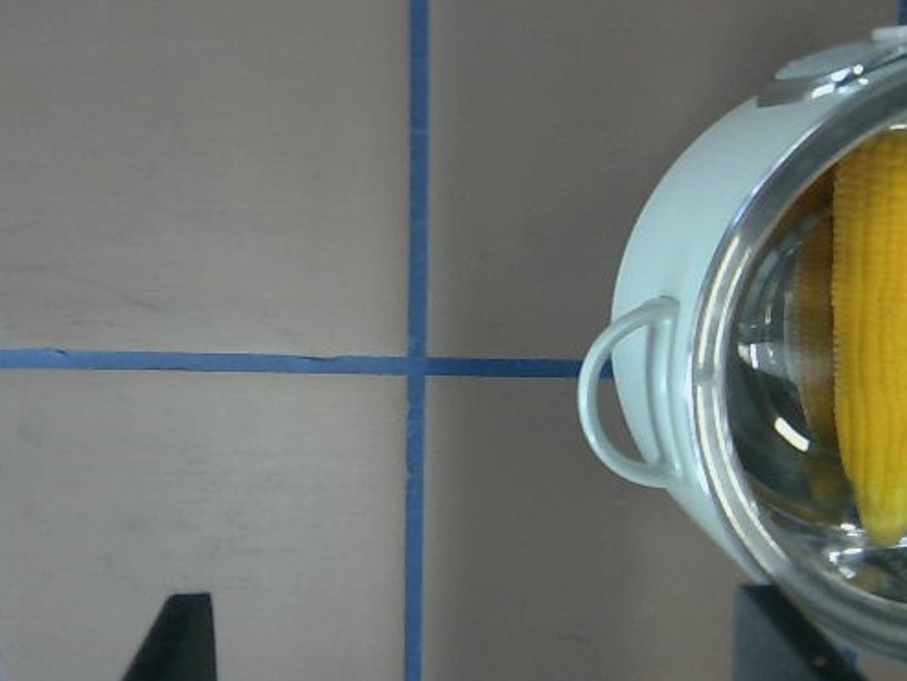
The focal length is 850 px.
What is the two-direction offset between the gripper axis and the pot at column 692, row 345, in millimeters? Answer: right by 93 millimetres; up by 26 millimetres
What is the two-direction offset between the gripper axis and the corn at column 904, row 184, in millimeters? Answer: right by 189 millimetres; up by 85 millimetres
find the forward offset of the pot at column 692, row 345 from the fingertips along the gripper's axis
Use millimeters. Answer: 152 millimetres
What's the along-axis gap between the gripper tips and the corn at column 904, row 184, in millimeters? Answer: 188 millimetres
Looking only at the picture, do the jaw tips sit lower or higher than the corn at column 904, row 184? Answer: lower
